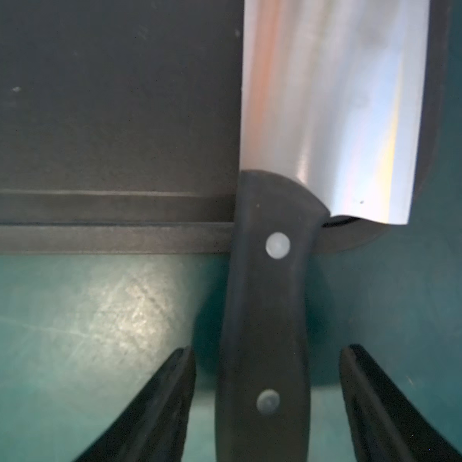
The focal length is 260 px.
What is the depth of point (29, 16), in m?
0.09
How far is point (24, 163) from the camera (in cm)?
8.9
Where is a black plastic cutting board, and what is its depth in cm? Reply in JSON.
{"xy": [66, 109], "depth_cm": 8.9}
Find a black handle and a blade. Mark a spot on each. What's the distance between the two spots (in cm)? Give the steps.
Black handle: pixel (263, 390), depth ≈ 8.2 cm
Blade: pixel (335, 56), depth ≈ 7.9 cm
Offset across the image ≈ 9.9 cm
Depth offset = 8.2 - 7.9 = 0.3 cm
Distance = √(offset across the image² + depth offset²) = √(9.9² + 0.3²) = 9.9 cm
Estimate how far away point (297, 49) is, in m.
0.08
